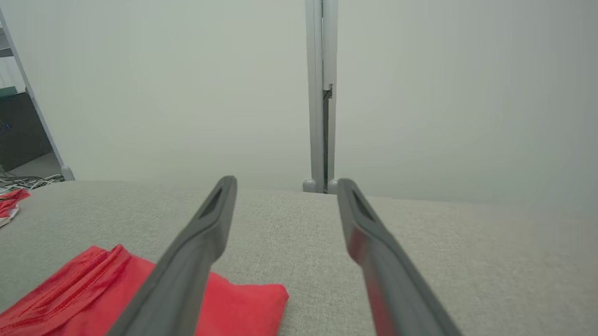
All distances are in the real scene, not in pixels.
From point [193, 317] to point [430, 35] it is 61.7cm.
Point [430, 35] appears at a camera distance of 51.6cm.
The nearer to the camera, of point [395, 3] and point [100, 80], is point [395, 3].
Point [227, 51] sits 61.4cm from the camera.
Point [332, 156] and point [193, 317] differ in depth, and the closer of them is point [193, 317].
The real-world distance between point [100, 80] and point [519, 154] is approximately 111.6cm.
